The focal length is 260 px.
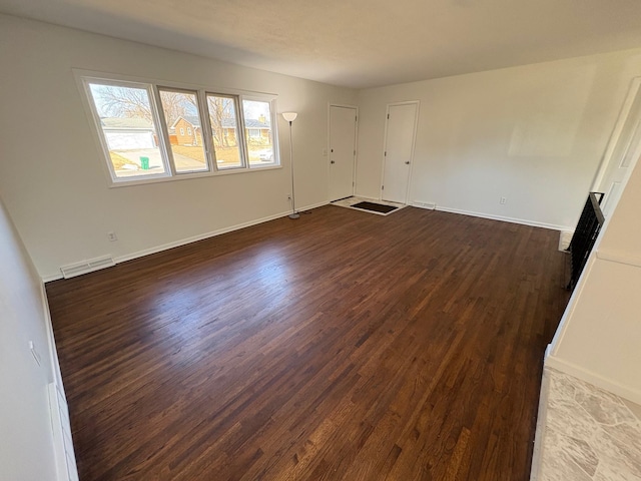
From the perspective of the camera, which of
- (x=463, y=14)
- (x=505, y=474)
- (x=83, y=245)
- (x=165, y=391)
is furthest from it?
(x=83, y=245)

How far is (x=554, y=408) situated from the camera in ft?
4.64

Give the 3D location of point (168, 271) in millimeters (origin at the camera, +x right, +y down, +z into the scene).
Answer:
(-1802, 363, 3086)

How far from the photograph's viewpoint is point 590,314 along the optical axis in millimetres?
1491

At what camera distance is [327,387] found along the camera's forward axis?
1.65 m

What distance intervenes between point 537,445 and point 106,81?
4.64m

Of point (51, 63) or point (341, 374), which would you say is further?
point (51, 63)

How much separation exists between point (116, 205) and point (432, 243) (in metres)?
4.20

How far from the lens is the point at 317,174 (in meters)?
5.52

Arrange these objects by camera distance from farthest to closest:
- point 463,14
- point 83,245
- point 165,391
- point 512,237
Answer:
point 512,237 > point 83,245 > point 463,14 > point 165,391

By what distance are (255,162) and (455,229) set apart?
3560 mm

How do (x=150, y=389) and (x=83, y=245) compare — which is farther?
(x=83, y=245)

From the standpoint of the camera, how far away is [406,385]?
1.66m

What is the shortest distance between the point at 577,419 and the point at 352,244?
2.76 meters

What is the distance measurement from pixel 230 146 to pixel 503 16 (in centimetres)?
353

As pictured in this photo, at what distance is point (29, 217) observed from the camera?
2.63m

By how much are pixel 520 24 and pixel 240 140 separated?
3.60 meters

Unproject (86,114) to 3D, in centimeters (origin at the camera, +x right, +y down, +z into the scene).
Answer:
(-248, -133, 276)

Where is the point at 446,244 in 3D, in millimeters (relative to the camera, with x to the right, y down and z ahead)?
(1842, 51, 3809)

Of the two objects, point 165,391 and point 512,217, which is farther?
point 512,217

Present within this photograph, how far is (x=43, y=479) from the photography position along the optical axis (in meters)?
0.87

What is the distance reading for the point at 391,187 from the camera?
601cm

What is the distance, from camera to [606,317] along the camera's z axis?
1.46m
